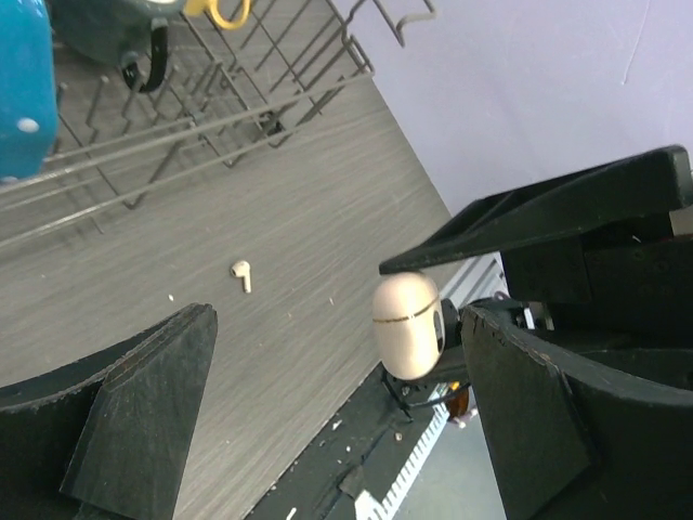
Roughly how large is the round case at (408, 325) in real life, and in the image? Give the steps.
Physical size: about 4.4 cm
Edges: (402, 273), (415, 378)
Size in pixels = sqrt((415 - 402)^2 + (378 - 273)^2) = 106 px
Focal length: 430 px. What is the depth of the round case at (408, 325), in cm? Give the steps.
Distance = focal length * physical size / size in pixels = 430 * 4.4 / 106 = 17.8 cm
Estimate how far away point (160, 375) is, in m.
0.105
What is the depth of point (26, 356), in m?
0.290
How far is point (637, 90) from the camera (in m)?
0.575
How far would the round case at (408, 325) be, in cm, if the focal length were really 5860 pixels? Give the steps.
Distance = focal length * physical size / size in pixels = 5860 * 4.4 / 106 = 243.2 cm
